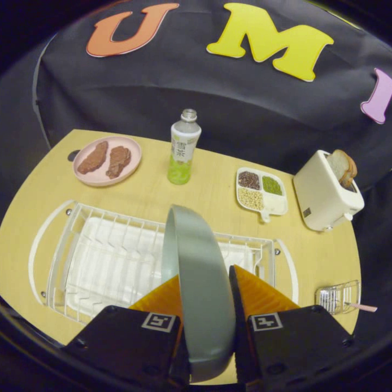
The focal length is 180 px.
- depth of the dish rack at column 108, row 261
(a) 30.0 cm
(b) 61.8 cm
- (a)
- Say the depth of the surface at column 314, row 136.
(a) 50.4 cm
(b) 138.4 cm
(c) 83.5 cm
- (a)
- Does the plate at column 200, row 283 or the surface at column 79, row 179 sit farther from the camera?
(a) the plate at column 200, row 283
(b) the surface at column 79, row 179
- (b)
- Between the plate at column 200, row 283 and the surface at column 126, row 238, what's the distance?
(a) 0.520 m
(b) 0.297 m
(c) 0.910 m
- (b)
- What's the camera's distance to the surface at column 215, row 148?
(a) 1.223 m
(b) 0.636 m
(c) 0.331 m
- (b)
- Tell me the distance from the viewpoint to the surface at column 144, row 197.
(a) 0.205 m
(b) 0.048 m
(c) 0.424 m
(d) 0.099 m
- (c)
